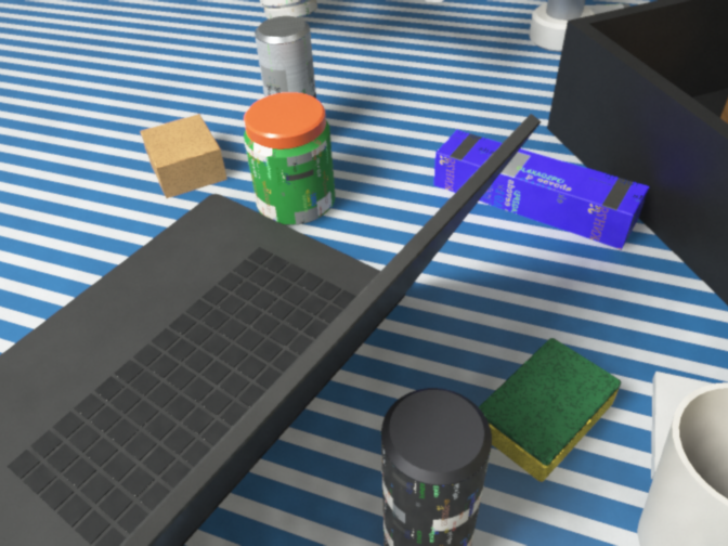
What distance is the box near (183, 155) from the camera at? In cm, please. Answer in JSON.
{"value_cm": 65.0}
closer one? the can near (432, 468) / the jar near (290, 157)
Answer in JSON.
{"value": "can"}
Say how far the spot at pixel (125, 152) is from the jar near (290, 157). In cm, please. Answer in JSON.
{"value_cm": 26.0}
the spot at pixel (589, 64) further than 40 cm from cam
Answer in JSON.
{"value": true}
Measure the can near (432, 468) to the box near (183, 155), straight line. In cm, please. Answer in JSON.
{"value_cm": 45.2}
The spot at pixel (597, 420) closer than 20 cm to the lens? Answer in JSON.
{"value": false}
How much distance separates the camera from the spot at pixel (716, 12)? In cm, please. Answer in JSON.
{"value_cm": 68.1}
